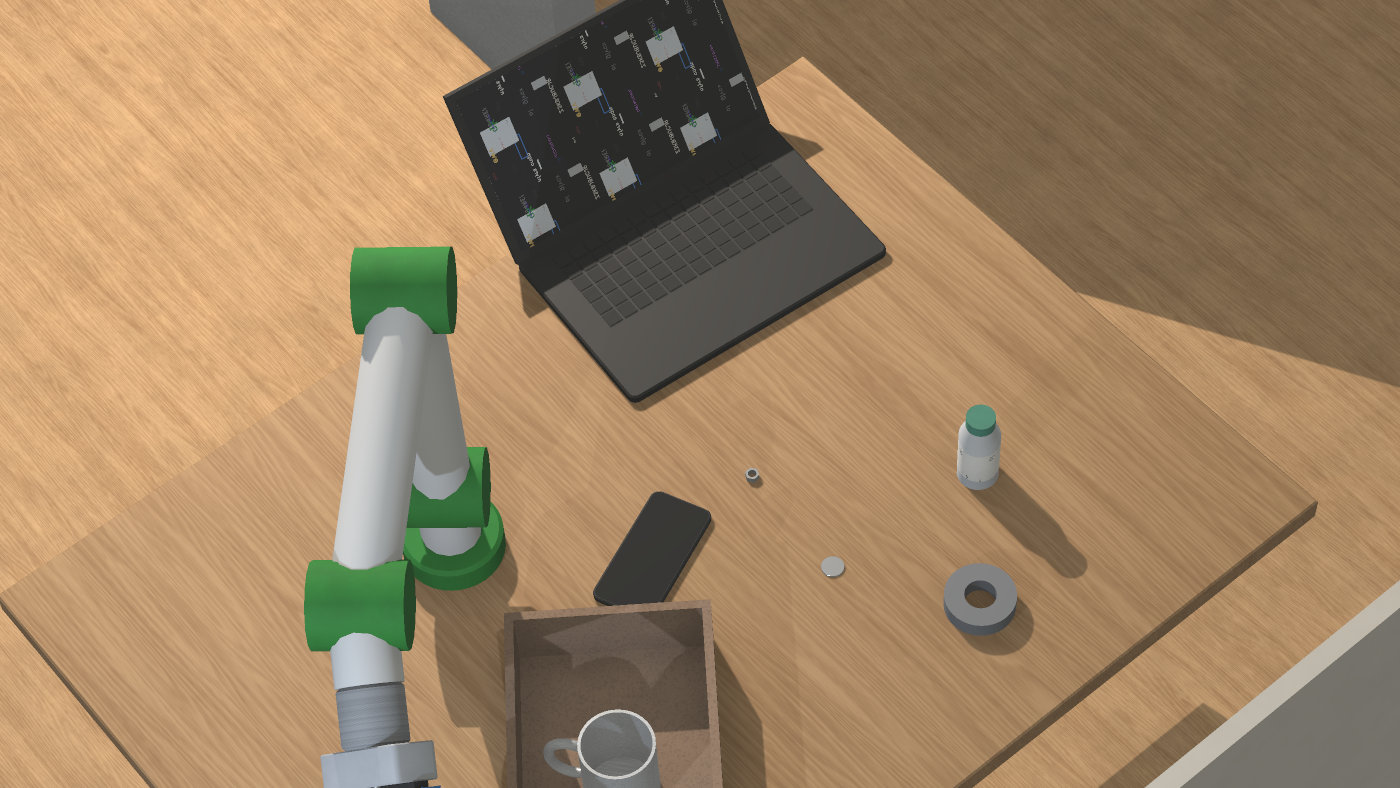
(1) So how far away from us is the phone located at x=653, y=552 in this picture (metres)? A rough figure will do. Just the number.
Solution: 3.1
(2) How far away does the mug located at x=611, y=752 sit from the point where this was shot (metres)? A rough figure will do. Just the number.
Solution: 3.0
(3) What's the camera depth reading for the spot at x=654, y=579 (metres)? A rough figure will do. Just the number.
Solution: 3.1
